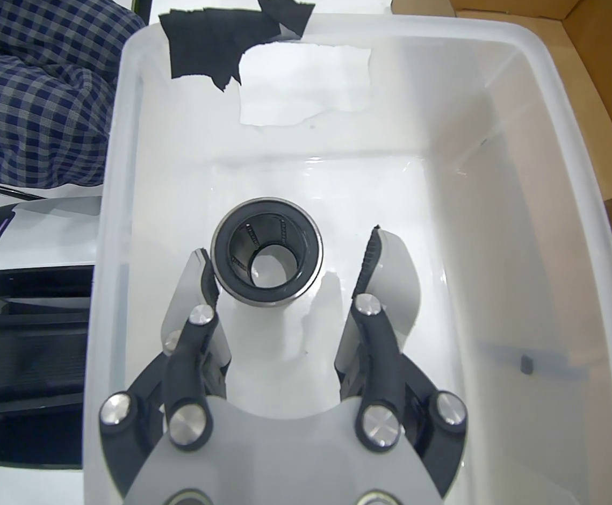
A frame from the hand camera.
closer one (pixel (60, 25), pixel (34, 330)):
pixel (60, 25)
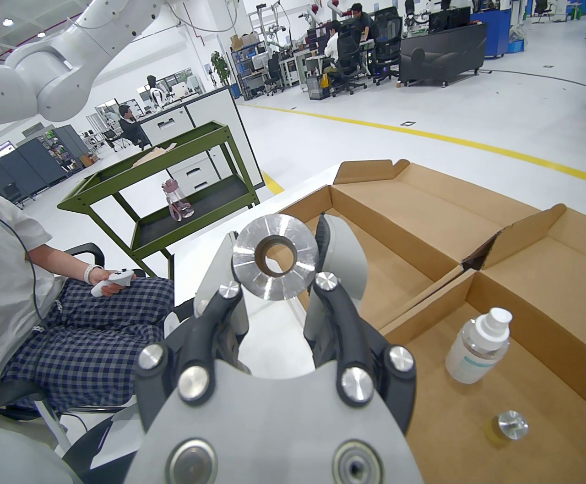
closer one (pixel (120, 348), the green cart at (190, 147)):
pixel (120, 348)
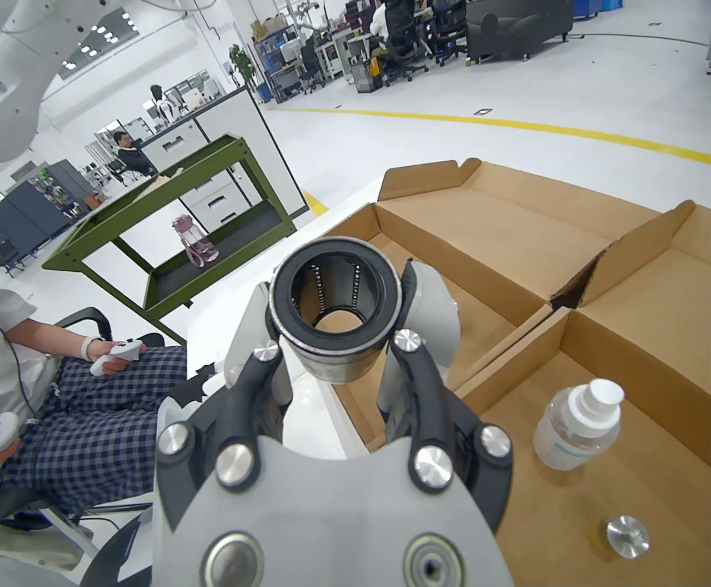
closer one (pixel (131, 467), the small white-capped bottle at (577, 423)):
the small white-capped bottle at (577, 423)
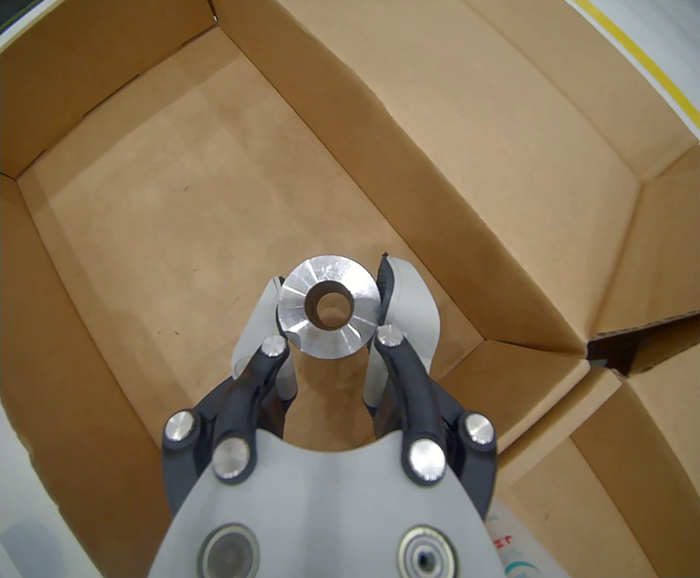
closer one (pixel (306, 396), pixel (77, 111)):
pixel (306, 396)
